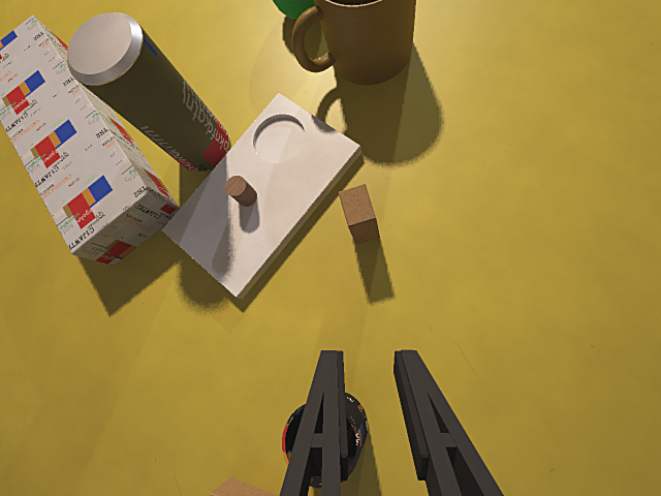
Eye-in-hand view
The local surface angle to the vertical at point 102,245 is 0°.
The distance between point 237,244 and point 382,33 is 7.9 in.
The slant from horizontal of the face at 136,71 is 90°.
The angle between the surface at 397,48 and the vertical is 2°.
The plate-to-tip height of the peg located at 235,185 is 1.0 in.
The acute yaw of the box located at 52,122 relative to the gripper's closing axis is 52°.
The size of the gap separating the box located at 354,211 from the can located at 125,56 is 5.1 in.
